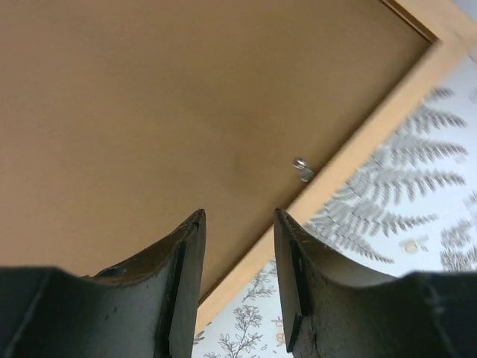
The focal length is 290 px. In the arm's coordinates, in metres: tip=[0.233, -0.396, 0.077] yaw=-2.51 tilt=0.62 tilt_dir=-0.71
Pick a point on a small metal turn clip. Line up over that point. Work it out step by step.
Small metal turn clip: pixel (302, 170)
Spot straight below the gripper: (253, 185)
Error right in the image ≈ 0.033 m
Error up in the image ≈ 0.013 m
Image right, in the arm's axes = (cos(yaw), sin(yaw)) = (cos(-2.51), sin(-2.51)) = (-0.807, -0.590)
Image up, in the arm's axes = (-sin(yaw), cos(yaw)) = (0.590, -0.807)
Move = error right × image right + error up × image up = 0.033 × (-0.807, -0.590) + 0.013 × (0.590, -0.807) = (-0.019, -0.030) m
Goal = tip + move = (0.233, -0.396) + (-0.019, -0.030) = (0.214, -0.426) m
Distance to move = √((-0.019)² + (-0.030)²) = 0.036 m
Lined up before the move (within 0.02 m)? 0.036 ≥ 0.02, so no
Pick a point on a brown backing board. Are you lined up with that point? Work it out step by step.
Brown backing board: pixel (149, 112)
Spot straight below the gripper: (253, 185)
Error right in the image ≈ -0.074 m
Error up in the image ≈ 0.050 m
Image right, in the arm's axes = (cos(yaw), sin(yaw)) = (cos(-2.51), sin(-2.51)) = (-0.807, -0.590)
Image up, in the arm's axes = (-sin(yaw), cos(yaw)) = (0.590, -0.807)
Move = error right × image right + error up × image up = -0.074 × (-0.807, -0.590) + 0.050 × (0.590, -0.807) = (0.089, 0.003) m
Goal = tip + move = (0.233, -0.396) + (0.089, 0.003) = (0.322, -0.393) m
Distance to move = √(0.089² + 0.003²) = 0.089 m
Lined up (within 0.02 m)? 0.089 ≥ 0.02, so no
